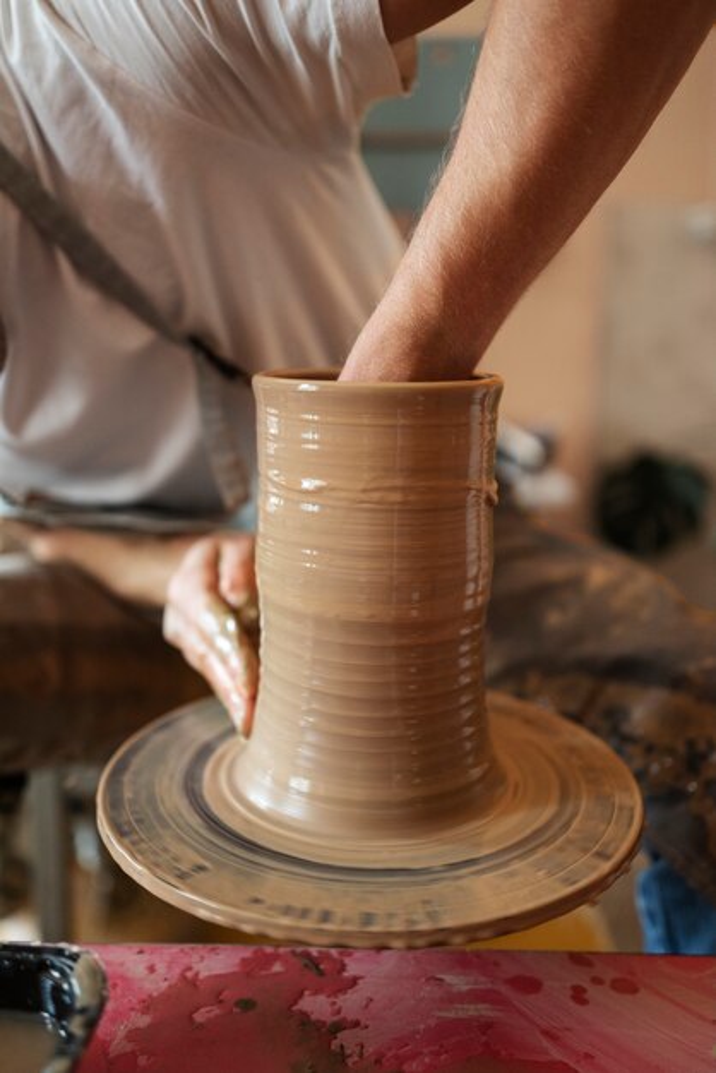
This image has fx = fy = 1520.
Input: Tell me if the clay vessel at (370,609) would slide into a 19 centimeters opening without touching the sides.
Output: Yes
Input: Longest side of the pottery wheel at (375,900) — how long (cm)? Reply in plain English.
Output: End to end, the pottery wheel at (375,900) spans about 29 centimeters.
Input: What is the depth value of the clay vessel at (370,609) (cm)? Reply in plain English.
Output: The image puts the clay vessel at (370,609) at a depth of 82 centimeters.
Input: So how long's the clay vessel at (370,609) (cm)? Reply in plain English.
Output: The longest side of the clay vessel at (370,609) is approximately 25 centimeters.
